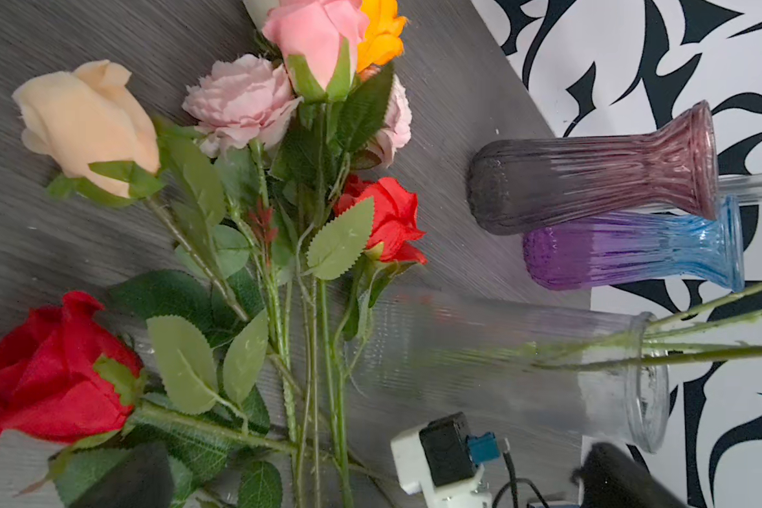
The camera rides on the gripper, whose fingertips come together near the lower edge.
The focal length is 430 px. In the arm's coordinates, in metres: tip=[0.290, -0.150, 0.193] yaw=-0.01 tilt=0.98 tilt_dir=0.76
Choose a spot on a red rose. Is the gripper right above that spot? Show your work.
Red rose: pixel (46, 395)
Spot straight below the gripper: (128, 386)
Offset right in the picture ≈ -0.029 m
Offset up in the picture ≈ 0.001 m
Picture right, in the arm's axes = (cos(yaw), sin(yaw)) = (cos(-0.01), sin(-0.01)) = (1.000, -0.010)
Picture up, in the arm's axes = (-sin(yaw), cos(yaw)) = (0.010, 1.000)
Move = offset right * picture right + offset up * picture up = -0.029 * (1.000, -0.010) + 0.001 * (0.010, 1.000) = (-0.029, 0.001) m
Goal = tip + move = (0.290, -0.150) + (-0.029, 0.001) = (0.261, -0.149) m
Length of the move = sqrt((-0.029)^2 + 0.001^2) = 0.029 m
Lined up (within 0.02 m)? 0.029 >= 0.02, so no
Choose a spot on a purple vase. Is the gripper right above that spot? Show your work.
Purple vase: pixel (537, 184)
Spot straight below the gripper: (128, 386)
Offset right in the picture ≈ 0.359 m
Offset up in the picture ≈ 0.138 m
Picture right, in the arm's axes = (cos(yaw), sin(yaw)) = (cos(-0.01), sin(-0.01)) = (1.000, -0.010)
Picture up, in the arm's axes = (-sin(yaw), cos(yaw)) = (0.010, 1.000)
Move = offset right * picture right + offset up * picture up = 0.359 * (1.000, -0.010) + 0.138 * (0.010, 1.000) = (0.360, 0.134) m
Goal = tip + move = (0.290, -0.150) + (0.360, 0.134) = (0.650, -0.016) m
Length of the move = sqrt(0.360^2 + 0.134^2) = 0.384 m
Lined up (within 0.02 m)? 0.384 >= 0.02, so no
